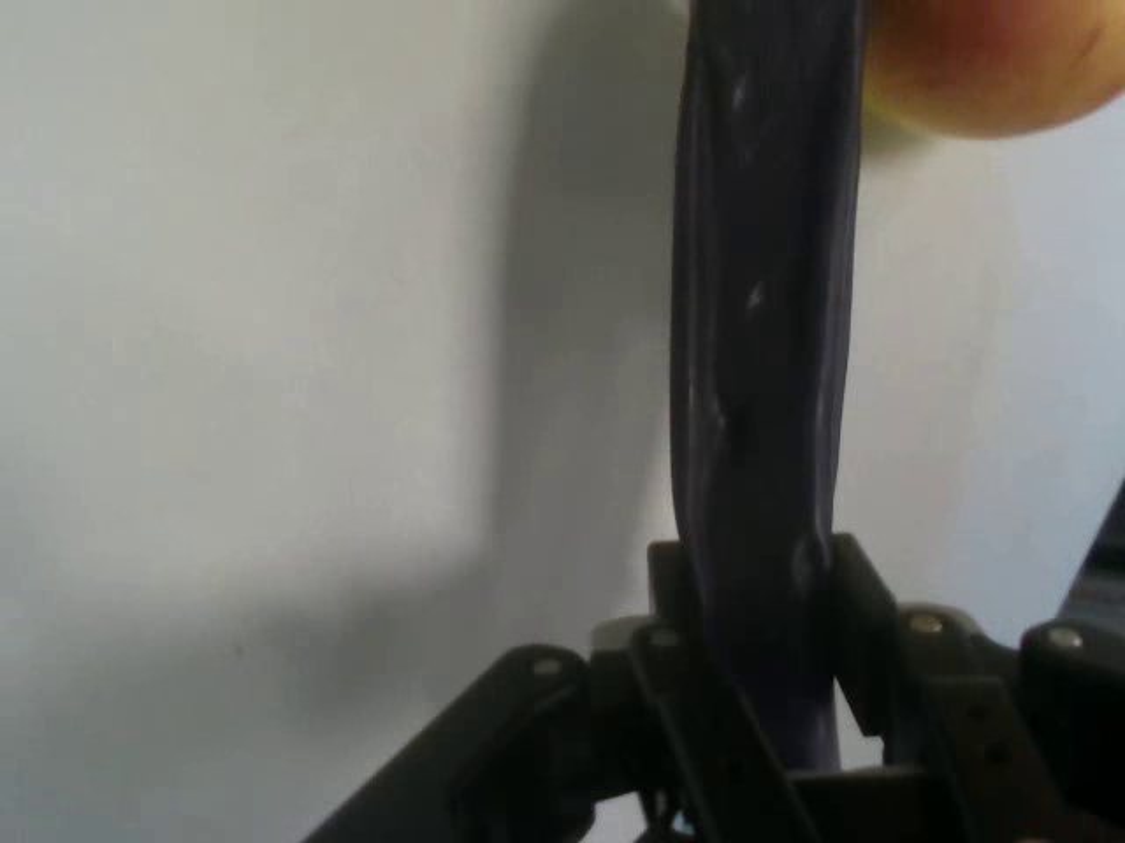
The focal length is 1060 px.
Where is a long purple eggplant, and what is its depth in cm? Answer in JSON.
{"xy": [767, 157], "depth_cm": 16.1}
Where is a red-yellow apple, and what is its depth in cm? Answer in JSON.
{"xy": [987, 69], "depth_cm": 22.1}
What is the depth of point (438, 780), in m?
0.110
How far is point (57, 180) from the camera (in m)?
0.211
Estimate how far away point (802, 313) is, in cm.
16.4
